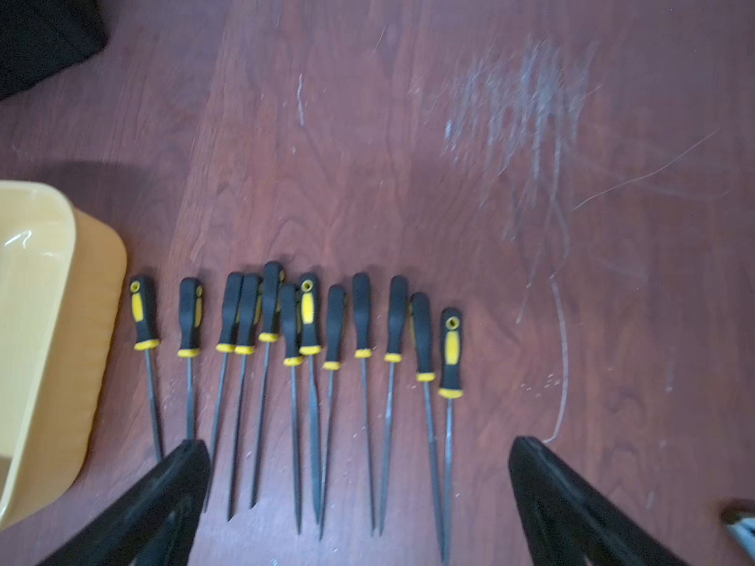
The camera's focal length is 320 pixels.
Q1. How far off are the gripper fingertips from the shallow yellow plastic storage box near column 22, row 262?
(A) 384 millimetres
(B) 772 millimetres
A1. A

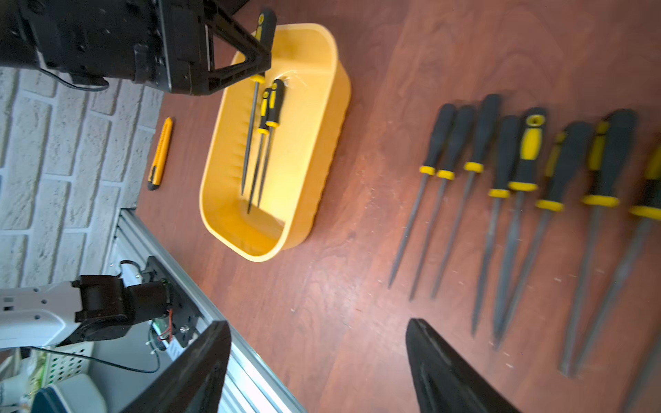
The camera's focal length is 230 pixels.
Q2. How far off are the gripper fingertips from the shallow yellow plastic storage box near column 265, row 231?
(A) 242 millimetres
(B) 118 millimetres
(C) 348 millimetres
(D) 169 millimetres
A2. A

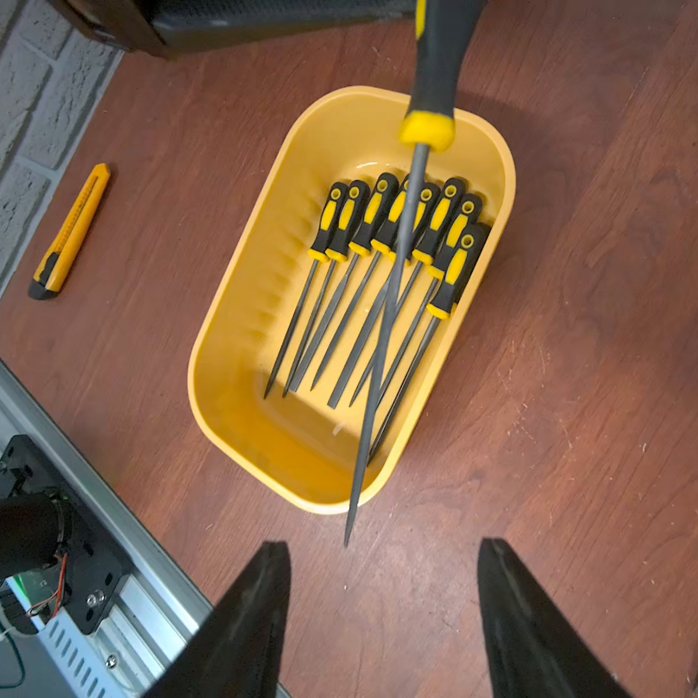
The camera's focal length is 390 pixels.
Q3. How far off are the gripper fingertips from the shallow yellow plastic storage box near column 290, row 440?
(A) 131 millimetres
(B) 632 millimetres
(C) 374 millimetres
(D) 221 millimetres
A3. D

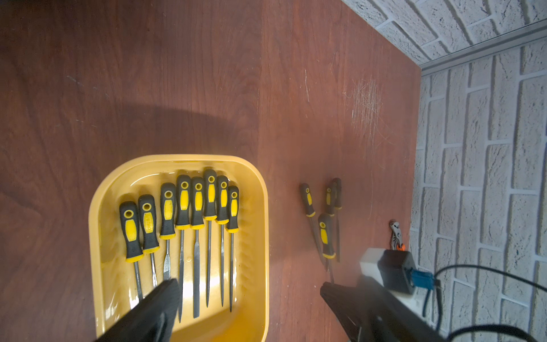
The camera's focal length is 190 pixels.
Q4. How far off are the gripper fingertips from the shallow yellow plastic tub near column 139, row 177?
(A) 396 millimetres
(B) 195 millimetres
(C) 96 millimetres
(D) 48 millimetres
A4. B

